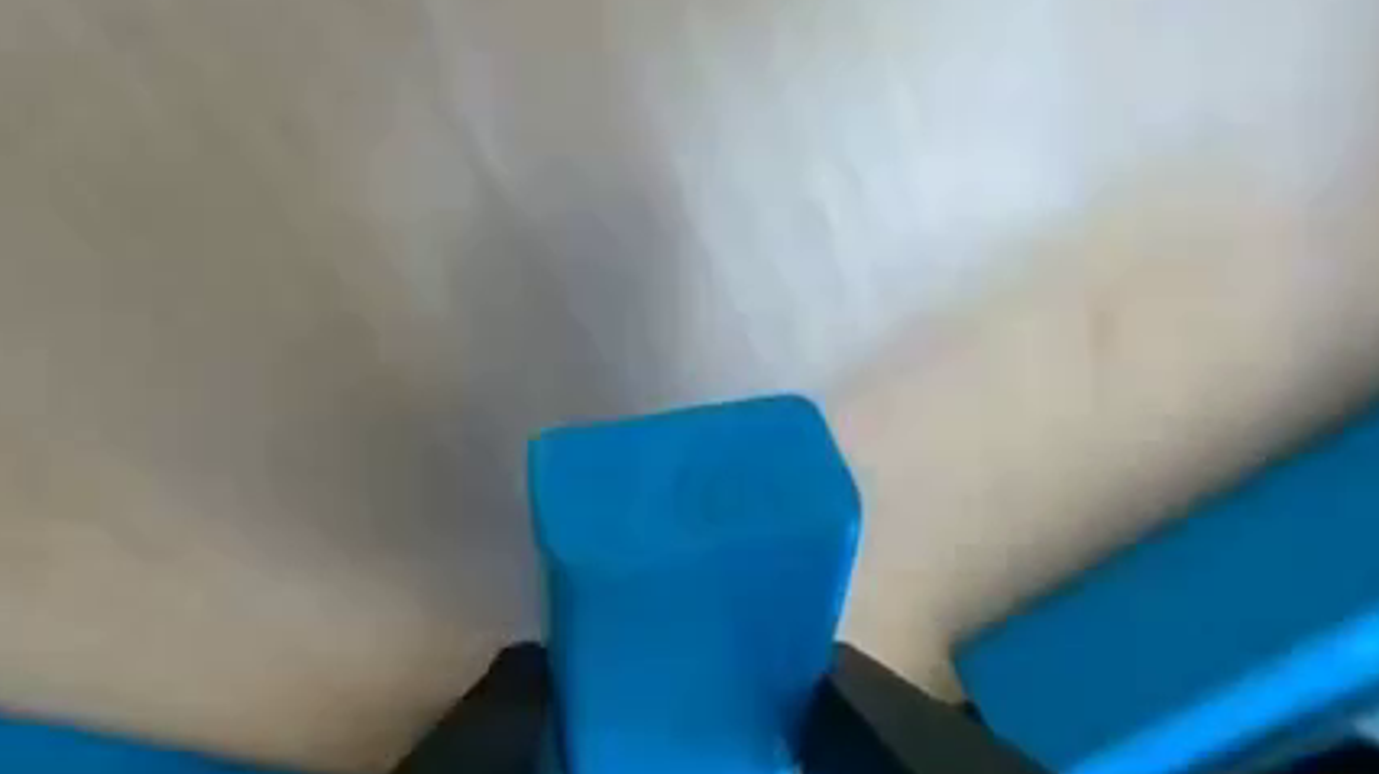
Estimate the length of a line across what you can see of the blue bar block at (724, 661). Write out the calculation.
True size ≈ 2.3 cm
Opposite edges: (557, 680), (830, 650)
Size in pixels = √((830 - 557)² + (680 - 650)²) = 275 px
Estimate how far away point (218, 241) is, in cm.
8.3
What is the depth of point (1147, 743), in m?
0.131
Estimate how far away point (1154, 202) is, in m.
0.100
